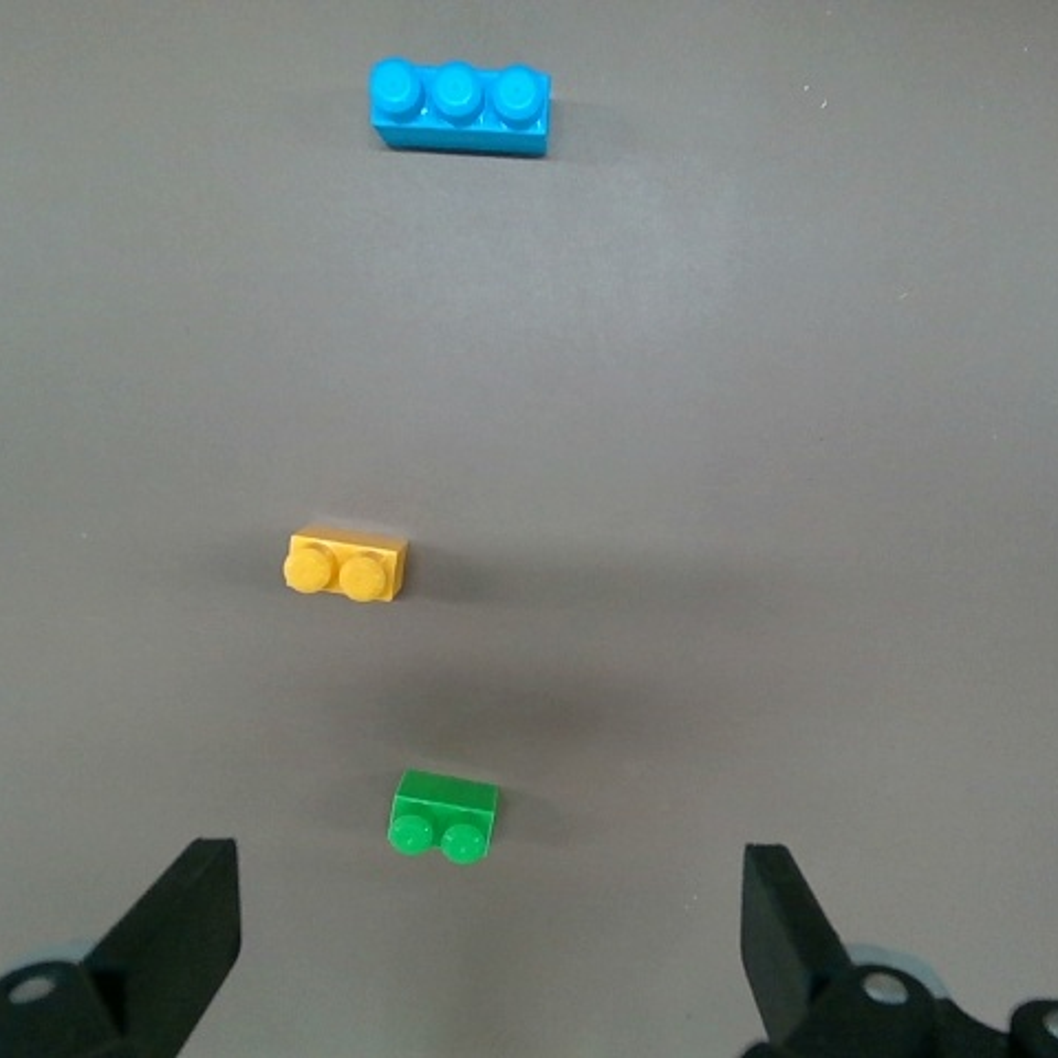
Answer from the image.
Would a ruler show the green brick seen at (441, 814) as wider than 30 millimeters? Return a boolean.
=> True
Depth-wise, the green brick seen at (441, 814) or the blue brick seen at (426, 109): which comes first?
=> The blue brick
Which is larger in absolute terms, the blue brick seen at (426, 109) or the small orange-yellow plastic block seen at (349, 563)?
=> The blue brick
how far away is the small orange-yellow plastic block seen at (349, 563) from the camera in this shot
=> About 486 millimeters
